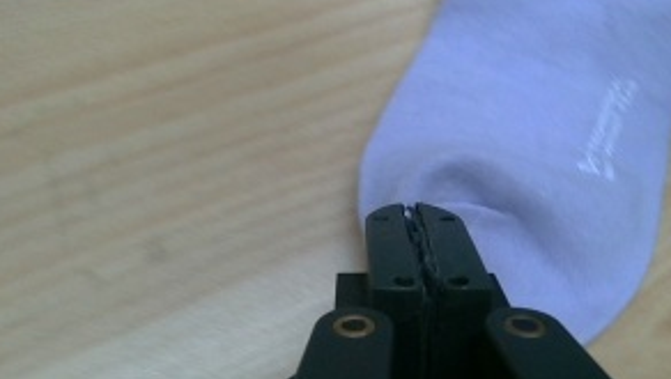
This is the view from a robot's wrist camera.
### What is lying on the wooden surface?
a sock

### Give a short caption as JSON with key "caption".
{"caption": "A robot gripper over a piece of clothing on a table"}

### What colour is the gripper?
black

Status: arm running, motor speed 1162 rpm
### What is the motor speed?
1162 rpm

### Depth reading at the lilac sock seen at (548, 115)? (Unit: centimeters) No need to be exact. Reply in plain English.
The depth is 14 cm.

